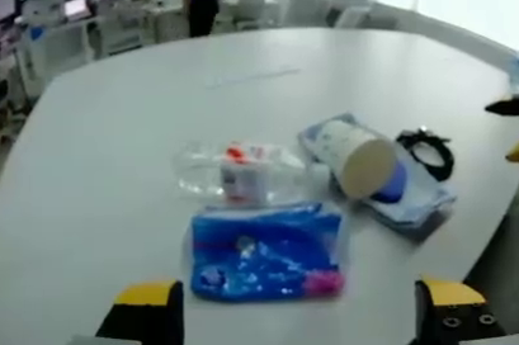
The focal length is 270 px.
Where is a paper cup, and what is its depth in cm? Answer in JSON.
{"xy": [361, 157], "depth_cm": 26.4}
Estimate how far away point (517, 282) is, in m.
0.200
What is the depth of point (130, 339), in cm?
6.0
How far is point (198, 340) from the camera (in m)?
0.170
